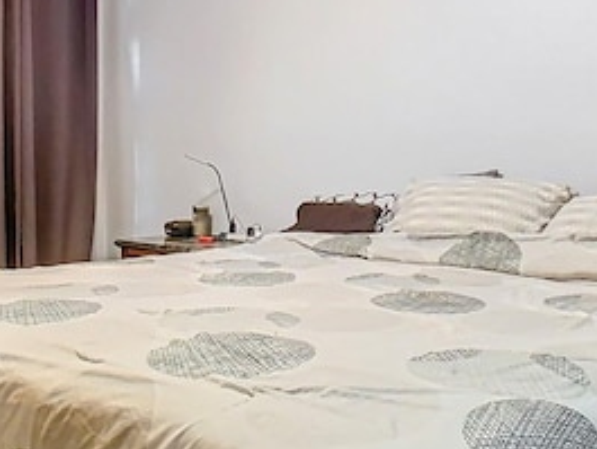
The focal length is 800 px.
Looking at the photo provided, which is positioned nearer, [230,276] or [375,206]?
[230,276]

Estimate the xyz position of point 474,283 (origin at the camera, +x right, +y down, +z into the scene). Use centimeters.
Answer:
(48, 16, 220)

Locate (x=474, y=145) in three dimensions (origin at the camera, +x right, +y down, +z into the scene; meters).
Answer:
(0.70, -0.31, 3.15)

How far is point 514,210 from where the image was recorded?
8.45 feet

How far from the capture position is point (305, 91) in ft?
12.2

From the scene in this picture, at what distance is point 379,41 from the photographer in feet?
11.2

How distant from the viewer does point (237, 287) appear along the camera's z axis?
6.96 feet

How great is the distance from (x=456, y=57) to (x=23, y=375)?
2.30 meters

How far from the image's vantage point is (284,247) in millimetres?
2894

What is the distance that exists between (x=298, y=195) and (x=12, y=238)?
1.49 meters

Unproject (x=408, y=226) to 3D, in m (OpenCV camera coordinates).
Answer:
(0.38, 0.00, 2.74)

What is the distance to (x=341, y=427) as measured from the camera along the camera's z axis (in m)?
1.08

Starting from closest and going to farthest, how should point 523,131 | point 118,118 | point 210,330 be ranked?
point 210,330 < point 523,131 < point 118,118

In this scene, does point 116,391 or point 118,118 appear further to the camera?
point 118,118

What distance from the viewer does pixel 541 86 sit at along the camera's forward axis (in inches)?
117

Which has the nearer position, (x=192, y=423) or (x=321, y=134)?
(x=192, y=423)

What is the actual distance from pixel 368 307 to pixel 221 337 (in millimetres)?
457

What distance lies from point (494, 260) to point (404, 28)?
1.32m

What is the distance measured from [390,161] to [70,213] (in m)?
1.86

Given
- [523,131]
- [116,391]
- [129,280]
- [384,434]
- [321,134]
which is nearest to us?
[384,434]

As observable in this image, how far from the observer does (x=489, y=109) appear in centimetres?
310

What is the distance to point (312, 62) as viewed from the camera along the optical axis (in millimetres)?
3673

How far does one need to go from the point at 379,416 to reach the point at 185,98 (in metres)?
3.34
